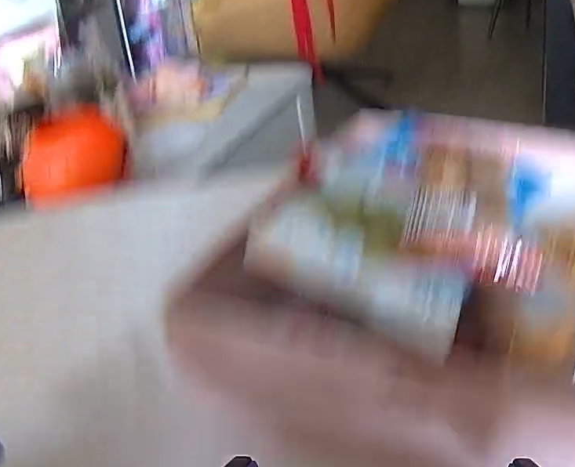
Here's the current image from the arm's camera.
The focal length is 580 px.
Looking at the surface at (x=193, y=212) and the surface at (x=514, y=56), the camera sits closer to the surface at (x=193, y=212).
Looking at the surface at (x=449, y=406) and the packets near (x=451, y=242), what sits nearer the lens is the surface at (x=449, y=406).
Measured from the camera, the surface at (x=319, y=288) is 225 mm away.
The image puts the surface at (x=165, y=14) at a depth of 3215 mm.
The camera sees the surface at (x=235, y=251) at a depth of 261 mm.
The distance separating the packets near (x=451, y=242) and the surface at (x=319, y=288) is roughly 54 mm.
